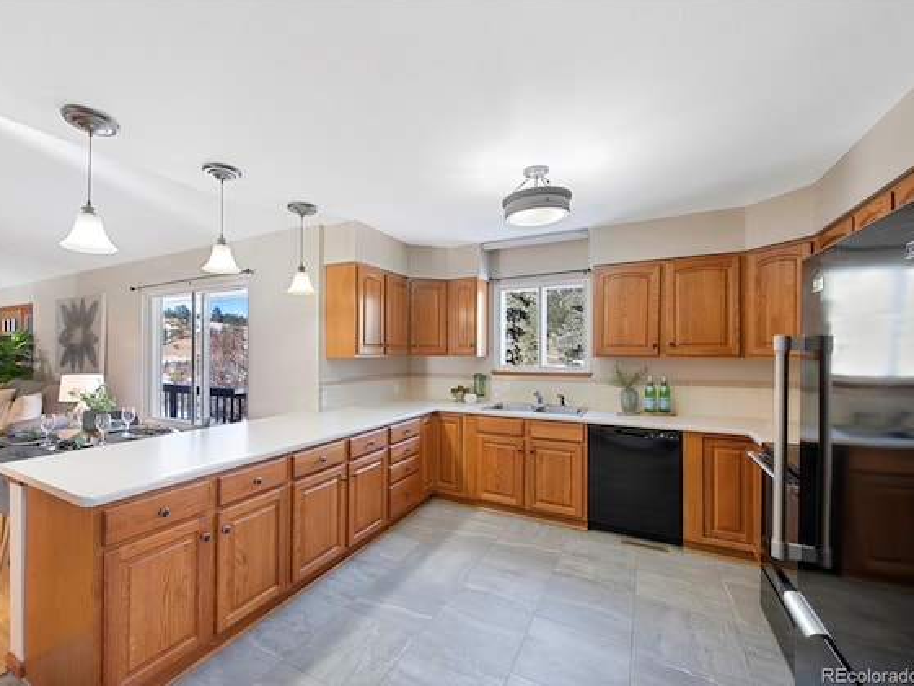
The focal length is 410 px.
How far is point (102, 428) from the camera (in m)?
2.496
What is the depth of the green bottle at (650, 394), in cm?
342.6
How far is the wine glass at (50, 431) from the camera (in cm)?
262.3
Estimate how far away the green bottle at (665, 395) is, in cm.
339.8
